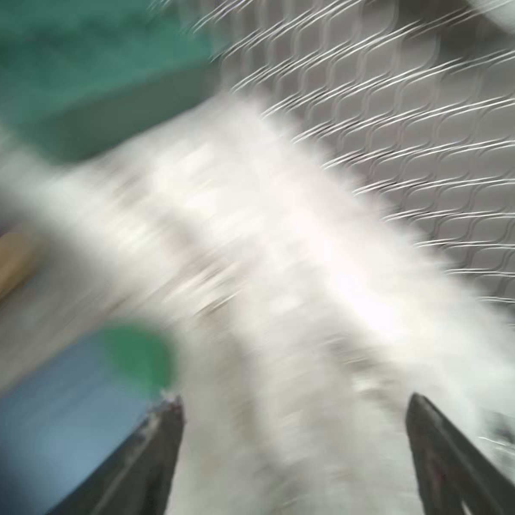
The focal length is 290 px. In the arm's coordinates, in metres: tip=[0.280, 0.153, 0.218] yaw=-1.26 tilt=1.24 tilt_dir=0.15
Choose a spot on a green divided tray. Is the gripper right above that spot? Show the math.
Green divided tray: at (62, 70)
Going straight down, the gripper lands at: (185, 483)
Offset right in the picture: about -0.235 m
Offset up in the picture: about 0.345 m
Picture right, in the arm's axes = (cos(yaw), sin(yaw)) = (cos(-1.26), sin(-1.26)) = (0.306, -0.952)
Picture up, in the arm's axes = (-sin(yaw), cos(yaw)) = (0.952, 0.306)
Move = offset right * picture right + offset up * picture up = -0.235 * (0.306, -0.952) + 0.345 * (0.952, 0.306) = (0.257, 0.329) m
Goal = tip + move = (0.280, 0.153) + (0.257, 0.329) = (0.537, 0.482) m
Length of the move = sqrt(0.257^2 + 0.329^2) = 0.417 m
Lined up (within 0.02 m)? 0.417 >= 0.02, so no
